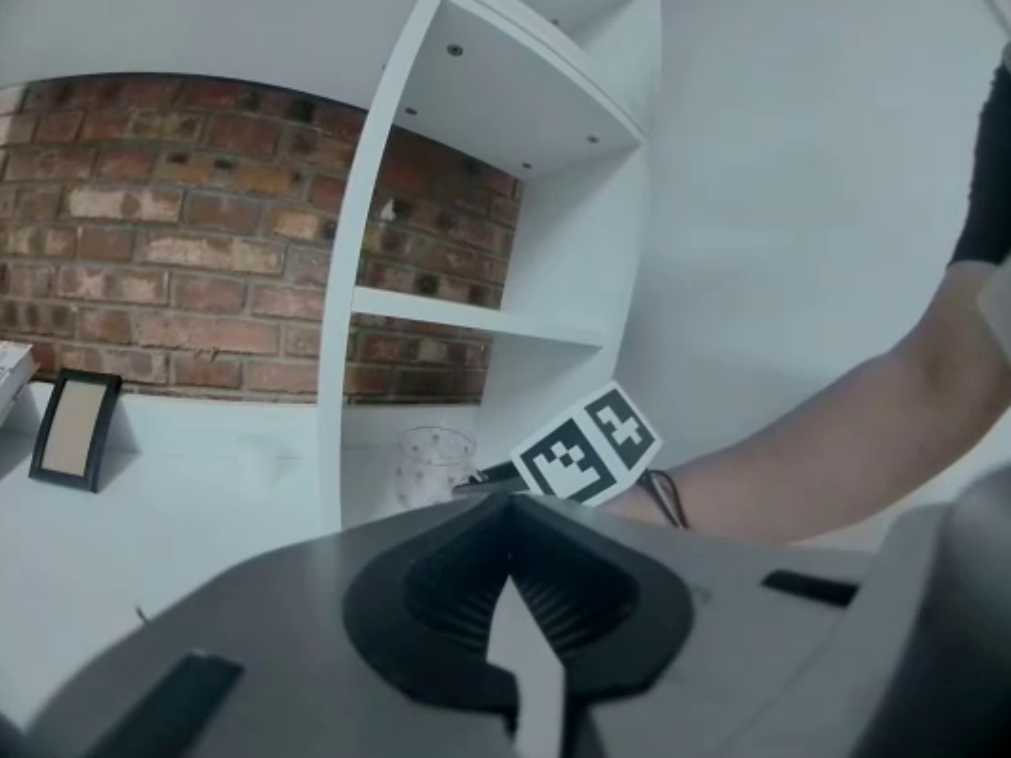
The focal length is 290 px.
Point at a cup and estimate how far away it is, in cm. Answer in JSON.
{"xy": [435, 469], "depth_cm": 28.0}
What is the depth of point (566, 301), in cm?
37.1
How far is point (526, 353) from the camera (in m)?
0.426
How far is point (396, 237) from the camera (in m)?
0.445
